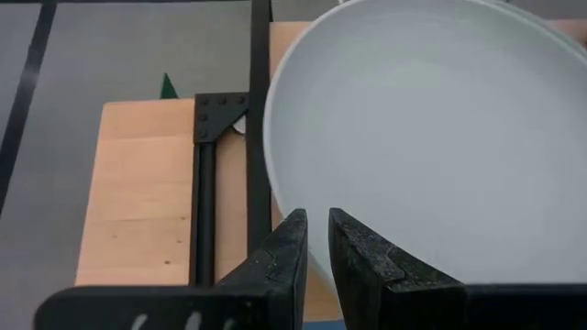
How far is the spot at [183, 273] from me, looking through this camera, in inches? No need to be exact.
11 inches
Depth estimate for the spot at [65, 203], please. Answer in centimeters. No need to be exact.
118 centimeters
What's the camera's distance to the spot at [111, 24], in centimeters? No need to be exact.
144 centimeters
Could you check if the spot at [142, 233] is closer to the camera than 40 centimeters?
yes
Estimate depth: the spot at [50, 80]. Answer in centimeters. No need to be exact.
134 centimeters
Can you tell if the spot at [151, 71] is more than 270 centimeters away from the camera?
no
